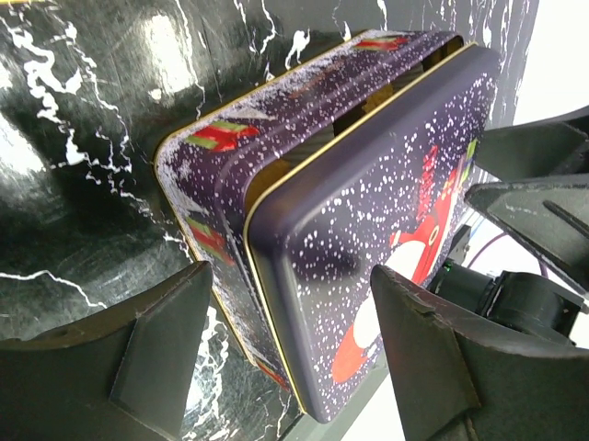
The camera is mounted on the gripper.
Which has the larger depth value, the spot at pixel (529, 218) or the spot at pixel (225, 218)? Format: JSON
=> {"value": "spot at pixel (529, 218)"}
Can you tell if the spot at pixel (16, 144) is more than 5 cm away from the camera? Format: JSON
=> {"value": true}
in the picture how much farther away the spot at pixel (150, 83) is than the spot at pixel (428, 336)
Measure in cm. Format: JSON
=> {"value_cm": 4.5}
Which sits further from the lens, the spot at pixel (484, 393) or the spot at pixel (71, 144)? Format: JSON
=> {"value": "spot at pixel (71, 144)"}
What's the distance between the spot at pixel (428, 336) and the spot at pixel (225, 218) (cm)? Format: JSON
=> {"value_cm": 6.8}
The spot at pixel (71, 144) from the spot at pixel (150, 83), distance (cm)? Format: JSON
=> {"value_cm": 3.6}
